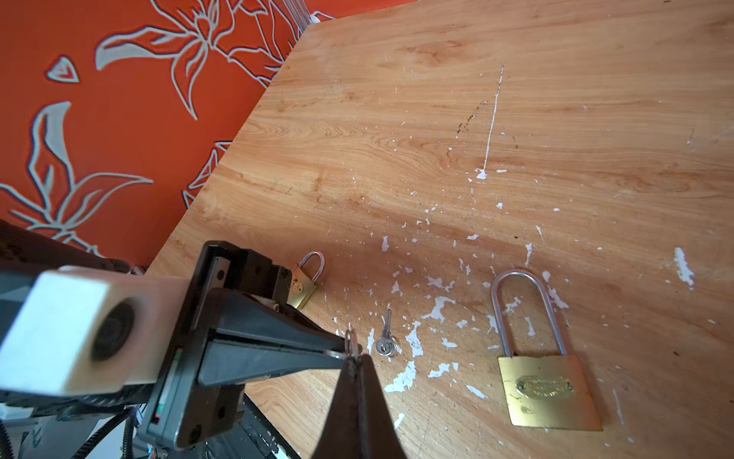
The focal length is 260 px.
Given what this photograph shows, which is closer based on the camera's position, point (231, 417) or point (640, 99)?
point (231, 417)

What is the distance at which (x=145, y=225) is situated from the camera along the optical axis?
56.9 cm

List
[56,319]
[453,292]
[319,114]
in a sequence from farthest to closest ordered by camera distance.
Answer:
[319,114]
[453,292]
[56,319]

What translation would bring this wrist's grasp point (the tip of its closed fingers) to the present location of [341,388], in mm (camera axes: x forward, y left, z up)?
(-18, 4, 4)

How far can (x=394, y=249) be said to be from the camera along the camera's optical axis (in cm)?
31.9

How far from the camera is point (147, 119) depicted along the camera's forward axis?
0.527 metres

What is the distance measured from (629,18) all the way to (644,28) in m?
0.025

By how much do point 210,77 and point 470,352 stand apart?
0.715m

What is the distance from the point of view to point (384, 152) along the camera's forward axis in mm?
395

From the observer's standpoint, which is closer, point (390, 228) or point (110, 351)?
point (110, 351)

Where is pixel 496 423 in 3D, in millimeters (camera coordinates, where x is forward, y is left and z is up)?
(213, -115, -157)

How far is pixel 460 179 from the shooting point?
1.052 feet

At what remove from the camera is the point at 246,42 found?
644mm

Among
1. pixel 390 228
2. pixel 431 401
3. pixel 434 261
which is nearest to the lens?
pixel 431 401

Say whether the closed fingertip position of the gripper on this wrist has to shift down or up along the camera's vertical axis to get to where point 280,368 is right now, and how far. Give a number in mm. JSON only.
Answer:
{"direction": "down", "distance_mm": 21}

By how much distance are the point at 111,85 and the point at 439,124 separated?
1.942 feet

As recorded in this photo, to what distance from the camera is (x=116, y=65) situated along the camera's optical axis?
1.558 ft

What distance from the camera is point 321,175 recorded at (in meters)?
0.435

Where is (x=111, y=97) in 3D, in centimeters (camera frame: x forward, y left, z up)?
(47.9, 46.0, 21.6)

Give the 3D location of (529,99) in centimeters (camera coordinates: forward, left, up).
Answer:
(32.6, -21.8, 14.5)

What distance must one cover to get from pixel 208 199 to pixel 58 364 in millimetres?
546

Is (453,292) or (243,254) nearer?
(243,254)

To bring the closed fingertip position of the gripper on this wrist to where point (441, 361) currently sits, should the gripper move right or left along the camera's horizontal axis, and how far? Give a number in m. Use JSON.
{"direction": "right", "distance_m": 0.082}

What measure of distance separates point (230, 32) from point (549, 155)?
2.306 ft

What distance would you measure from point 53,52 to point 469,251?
0.691m

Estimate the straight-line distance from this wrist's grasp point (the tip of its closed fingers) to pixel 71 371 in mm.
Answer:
83

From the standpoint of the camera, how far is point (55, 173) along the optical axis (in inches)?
17.61
